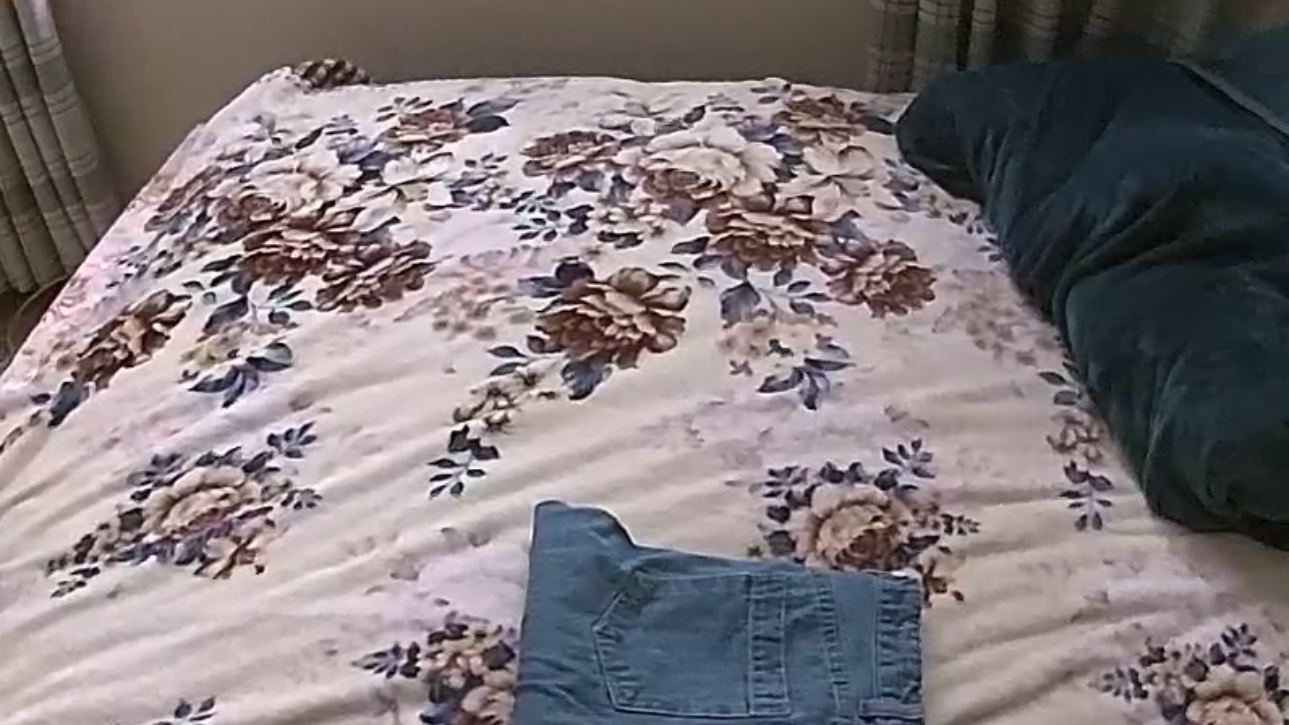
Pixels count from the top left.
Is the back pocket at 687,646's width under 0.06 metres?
no
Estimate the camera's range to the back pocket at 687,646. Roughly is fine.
73 centimetres or so.
